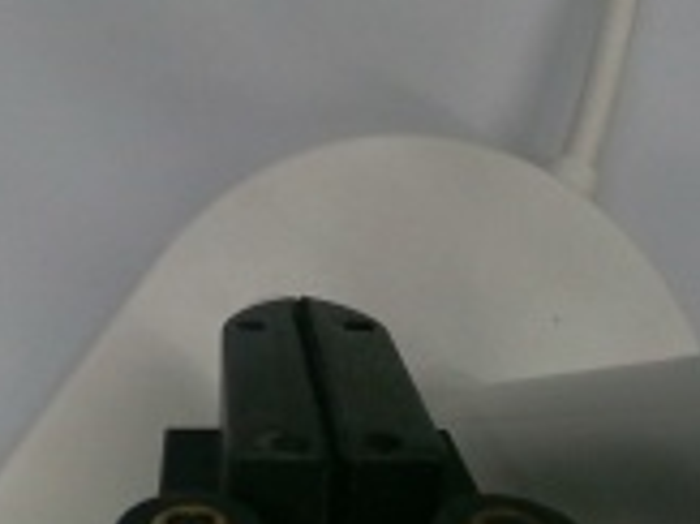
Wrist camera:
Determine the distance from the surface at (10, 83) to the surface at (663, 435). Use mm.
118 millimetres
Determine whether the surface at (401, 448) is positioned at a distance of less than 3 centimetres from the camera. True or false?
false
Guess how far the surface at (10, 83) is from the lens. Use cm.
15.4 centimetres
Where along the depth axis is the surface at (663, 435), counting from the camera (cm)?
8.6 centimetres
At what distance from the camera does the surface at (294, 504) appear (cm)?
7.6 centimetres
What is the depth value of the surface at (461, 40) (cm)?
18.7 centimetres
